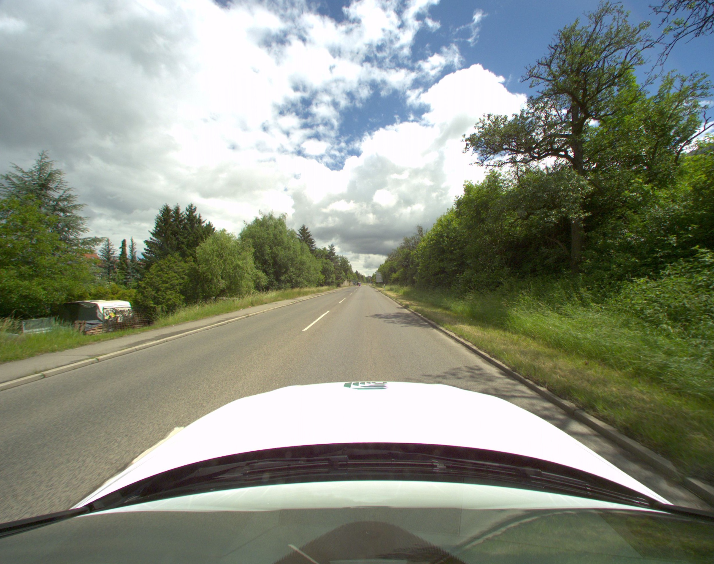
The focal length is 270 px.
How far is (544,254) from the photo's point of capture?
39.7ft

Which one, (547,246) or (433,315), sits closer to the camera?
(433,315)

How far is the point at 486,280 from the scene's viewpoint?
14337mm

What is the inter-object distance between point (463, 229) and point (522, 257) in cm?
389

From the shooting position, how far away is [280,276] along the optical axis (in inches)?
1476

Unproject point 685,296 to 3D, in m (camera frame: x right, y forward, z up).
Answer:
(6.58, 5.43, -0.33)

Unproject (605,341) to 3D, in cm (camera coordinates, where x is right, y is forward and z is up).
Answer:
(468, 512, -115)

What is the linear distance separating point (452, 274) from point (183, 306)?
68.0ft

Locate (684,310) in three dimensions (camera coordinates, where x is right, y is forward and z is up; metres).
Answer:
(6.43, 5.33, -0.60)

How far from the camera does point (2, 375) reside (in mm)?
5209

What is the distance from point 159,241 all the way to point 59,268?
28705mm

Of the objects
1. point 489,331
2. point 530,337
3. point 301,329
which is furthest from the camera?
point 301,329

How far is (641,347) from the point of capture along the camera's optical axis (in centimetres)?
423

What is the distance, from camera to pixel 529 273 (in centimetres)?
1386

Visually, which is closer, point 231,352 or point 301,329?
point 231,352

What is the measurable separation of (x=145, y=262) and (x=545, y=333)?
51.4 metres

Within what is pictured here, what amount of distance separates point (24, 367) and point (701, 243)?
1688 centimetres

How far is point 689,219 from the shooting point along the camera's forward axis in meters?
8.11

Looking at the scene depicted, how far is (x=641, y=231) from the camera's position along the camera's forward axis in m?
8.47

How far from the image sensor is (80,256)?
18622 mm

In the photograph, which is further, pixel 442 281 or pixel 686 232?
pixel 442 281

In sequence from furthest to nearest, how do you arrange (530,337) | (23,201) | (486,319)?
(23,201), (486,319), (530,337)

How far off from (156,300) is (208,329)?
42.1 feet
